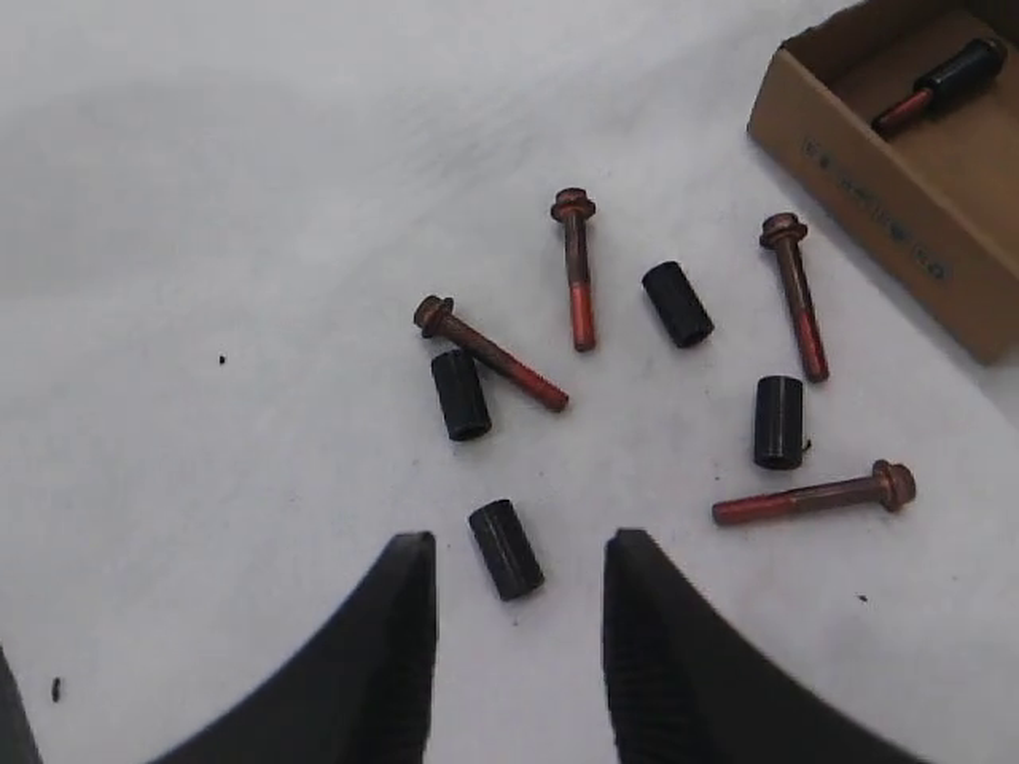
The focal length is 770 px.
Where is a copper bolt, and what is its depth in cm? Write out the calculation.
Location: (570, 207)
Edge pixels: (573, 188), (573, 343)
Span in pixels = 343 - 188 = 155 px
Physical span ~ 6.9 cm
Distance from the camera = focal length * physical span / span in pixels = 770 * 6.9 / 155 = 34.3 cm
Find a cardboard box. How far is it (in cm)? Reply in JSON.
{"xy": [929, 198], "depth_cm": 29.6}
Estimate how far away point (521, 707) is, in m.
0.278
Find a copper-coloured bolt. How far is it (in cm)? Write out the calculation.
Location: (437, 319)
Edge pixels: (418, 306), (558, 386)
Span in pixels = sqrt((558 - 418)**2 + (386 - 306)**2) = 161 px
Physical span ~ 6.7 cm
Distance from the camera = focal length * physical span / span in pixels = 770 * 6.7 / 161 = 32.0 cm
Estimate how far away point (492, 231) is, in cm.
34.9
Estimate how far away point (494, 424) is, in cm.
31.6
